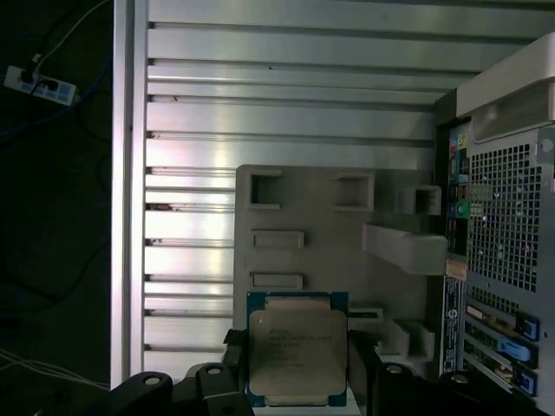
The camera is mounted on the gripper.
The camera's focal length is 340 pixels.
Depth reading at the grey moulded tray seen at (329, 217) (mm)? Roughly is fine. Format: JSON
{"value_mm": 373}
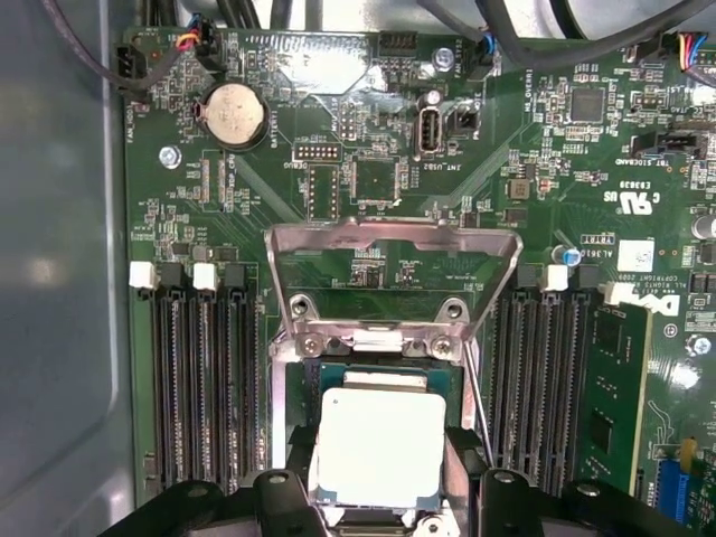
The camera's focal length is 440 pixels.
Depth reading at the open black square socket seen at (312, 386) (mm)? Roughly is fine. Format: JSON
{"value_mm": 162}
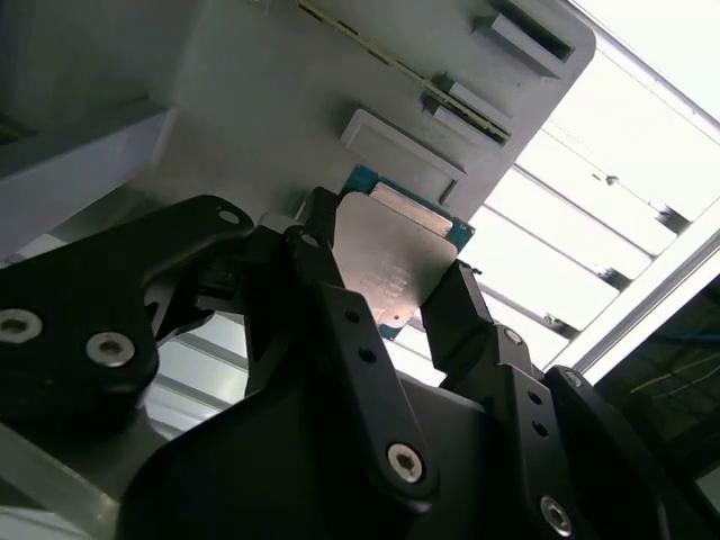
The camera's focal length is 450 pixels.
Depth reading at the cpu seen at (396, 253) (mm)? Roughly is fine. Format: JSON
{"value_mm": 142}
